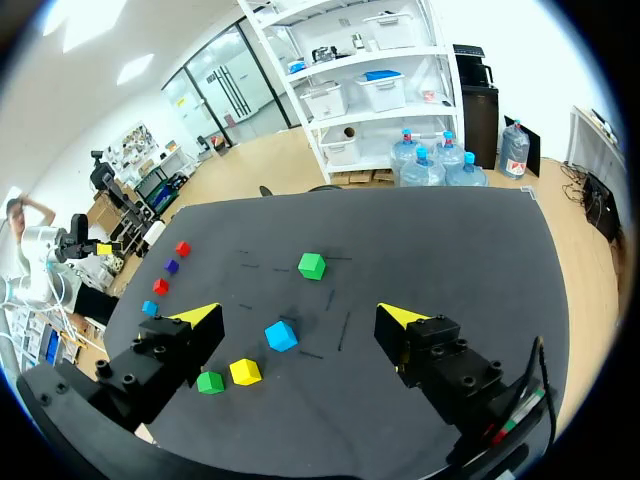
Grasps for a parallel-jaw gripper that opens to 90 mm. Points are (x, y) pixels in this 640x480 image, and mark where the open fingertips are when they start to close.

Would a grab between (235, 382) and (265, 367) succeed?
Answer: Yes

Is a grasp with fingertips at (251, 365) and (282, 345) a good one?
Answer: No

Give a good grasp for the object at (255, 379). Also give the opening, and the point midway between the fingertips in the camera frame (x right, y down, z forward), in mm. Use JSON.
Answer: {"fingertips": [[245, 352], [254, 395]], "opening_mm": 72, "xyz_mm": [-82, 205, 249]}

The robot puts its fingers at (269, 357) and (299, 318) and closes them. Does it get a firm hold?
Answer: Yes

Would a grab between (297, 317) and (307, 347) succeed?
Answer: No

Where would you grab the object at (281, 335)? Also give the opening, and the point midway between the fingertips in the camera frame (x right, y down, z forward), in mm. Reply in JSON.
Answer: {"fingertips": [[269, 346], [300, 329]], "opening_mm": 54, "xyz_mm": [-31, 151, 274]}

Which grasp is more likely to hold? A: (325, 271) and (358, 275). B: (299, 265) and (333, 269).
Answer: B

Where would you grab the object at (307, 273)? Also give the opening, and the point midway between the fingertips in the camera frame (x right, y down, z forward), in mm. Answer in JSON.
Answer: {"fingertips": [[301, 290], [325, 250]], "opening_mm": 80, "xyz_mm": [13, 60, 339]}

